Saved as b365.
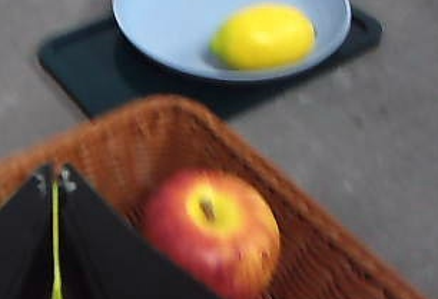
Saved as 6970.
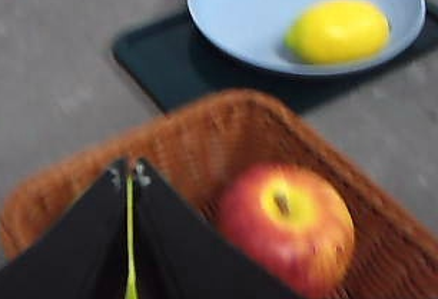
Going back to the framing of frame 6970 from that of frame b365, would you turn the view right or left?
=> Left
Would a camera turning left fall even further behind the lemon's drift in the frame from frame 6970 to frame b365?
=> No
